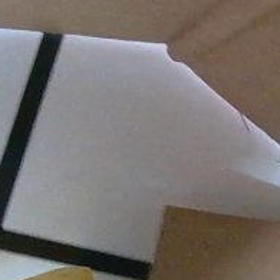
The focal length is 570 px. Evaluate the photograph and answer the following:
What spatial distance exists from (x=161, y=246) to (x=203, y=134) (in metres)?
0.024

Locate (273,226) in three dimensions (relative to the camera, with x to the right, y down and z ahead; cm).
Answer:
(2.9, 1.9, 12.1)

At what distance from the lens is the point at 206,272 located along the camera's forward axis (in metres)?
0.119

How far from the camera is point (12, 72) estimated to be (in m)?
0.112

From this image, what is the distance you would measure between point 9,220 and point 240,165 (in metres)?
0.047

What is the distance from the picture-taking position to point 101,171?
0.377ft

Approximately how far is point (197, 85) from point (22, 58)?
3.5 centimetres

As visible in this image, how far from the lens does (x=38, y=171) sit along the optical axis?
0.371ft

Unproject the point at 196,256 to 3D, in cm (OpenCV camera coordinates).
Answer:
(1.2, 2.4, 11.8)

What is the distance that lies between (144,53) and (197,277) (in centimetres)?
4.7

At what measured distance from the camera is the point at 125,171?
11.6 cm

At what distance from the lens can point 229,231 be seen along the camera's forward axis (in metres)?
0.119

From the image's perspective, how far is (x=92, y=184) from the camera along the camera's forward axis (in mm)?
115

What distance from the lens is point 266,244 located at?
12.1 centimetres

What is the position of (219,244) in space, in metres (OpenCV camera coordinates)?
(0.017, 0.022, 0.119)

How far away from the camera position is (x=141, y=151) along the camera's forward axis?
0.380 ft
